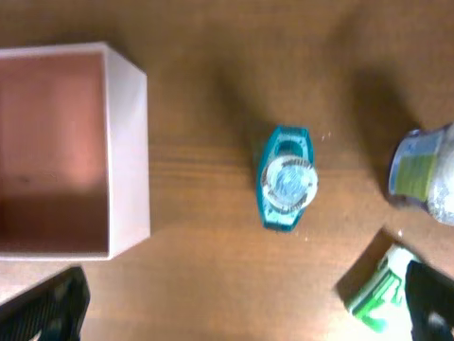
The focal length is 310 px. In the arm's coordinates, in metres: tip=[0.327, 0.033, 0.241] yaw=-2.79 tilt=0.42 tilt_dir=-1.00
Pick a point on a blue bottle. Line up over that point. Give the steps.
Blue bottle: pixel (287, 174)
Spot straight below the gripper: (257, 196)
Error right in the image ≈ 0.020 m
Error up in the image ≈ 0.031 m
Image right, in the arm's axes = (cos(yaw), sin(yaw)) = (cos(-2.79), sin(-2.79)) = (-0.939, -0.344)
Image up, in the arm's axes = (-sin(yaw), cos(yaw)) = (0.344, -0.939)
Move = error right × image right + error up × image up = 0.020 × (-0.939, -0.344) + 0.031 × (0.344, -0.939) = (-0.008, -0.036) m
New position = tip + move = (0.327, 0.033) + (-0.008, -0.036) = (0.319, -0.003) m
Distance to move = √((-0.008)² + (-0.036)²) = 0.037 m
Lined up already (within 0.02 m)? 0.037 ≥ 0.02, so no
